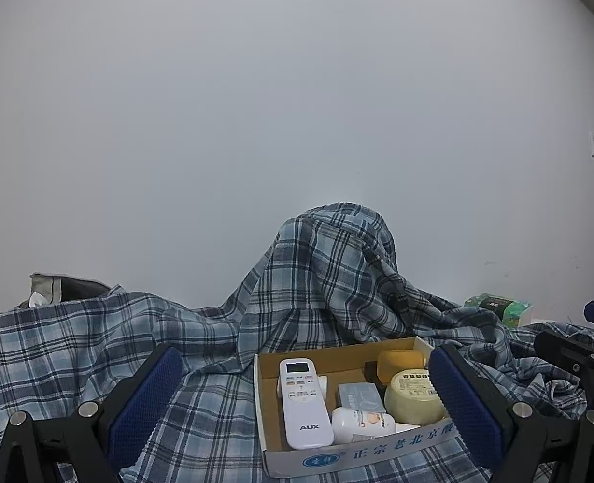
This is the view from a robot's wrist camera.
<question>Is the white bottle located at [363, 422] nearer than 400 millimeters to the camera or not? Answer yes or no.</question>
<answer>yes</answer>
<question>In terms of distance from the camera, does the round cream tin located at [412, 394] exceed the small grey-blue box located at [358, 394]? Answer yes or no.</question>
<answer>no</answer>
<question>i need the depth for the orange block located at [399, 360]
(in millimetres) Just the number.</question>
<answer>352</answer>
<question>I'm trying to figure out if the blue plaid cloth located at [211, 440] or the shallow cardboard box located at [358, 453] is closer to the camera. Which?</question>
<answer>shallow cardboard box</answer>
<question>What's the camera depth reading for the white AUX remote located at [304, 402] (millimetres)? Just the number.</question>
<answer>256</answer>
